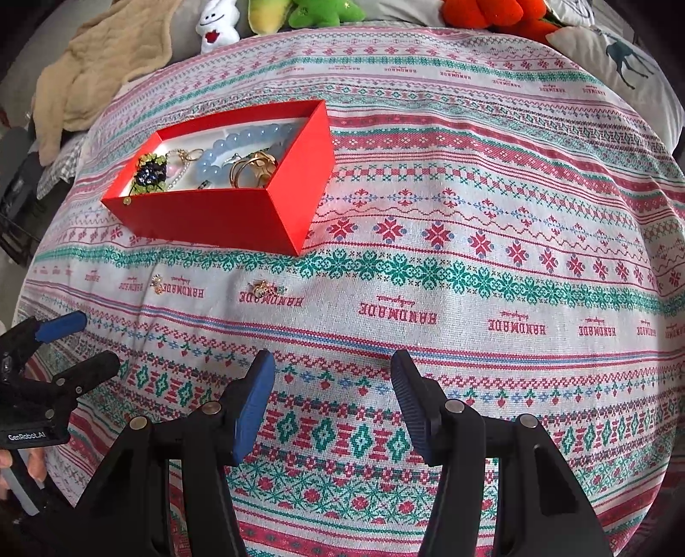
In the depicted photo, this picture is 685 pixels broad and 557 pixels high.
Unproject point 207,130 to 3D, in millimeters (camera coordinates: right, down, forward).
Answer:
(-111, -139, 180)

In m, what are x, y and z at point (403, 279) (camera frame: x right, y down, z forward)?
(0.038, -0.006, 0.142)

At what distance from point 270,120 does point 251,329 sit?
0.153 metres

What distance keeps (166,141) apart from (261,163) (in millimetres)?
163

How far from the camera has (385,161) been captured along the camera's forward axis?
184 mm

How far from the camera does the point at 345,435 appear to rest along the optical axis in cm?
11.2

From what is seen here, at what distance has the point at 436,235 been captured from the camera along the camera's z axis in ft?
0.476

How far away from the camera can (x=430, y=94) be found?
21.7 cm

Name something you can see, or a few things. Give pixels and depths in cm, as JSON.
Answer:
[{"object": "bedspread", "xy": [471, 257], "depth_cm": 14.0}]

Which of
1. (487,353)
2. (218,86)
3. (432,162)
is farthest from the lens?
(218,86)

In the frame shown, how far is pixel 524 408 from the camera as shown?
0.106 metres

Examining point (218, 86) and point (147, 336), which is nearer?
point (147, 336)

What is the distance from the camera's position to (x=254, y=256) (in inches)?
6.40

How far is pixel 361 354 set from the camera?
13.2 cm

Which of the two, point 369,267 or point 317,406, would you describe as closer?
point 317,406

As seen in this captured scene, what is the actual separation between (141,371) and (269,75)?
37.9 centimetres

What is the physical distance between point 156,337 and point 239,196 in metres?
0.117

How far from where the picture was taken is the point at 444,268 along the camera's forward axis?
13.8 cm
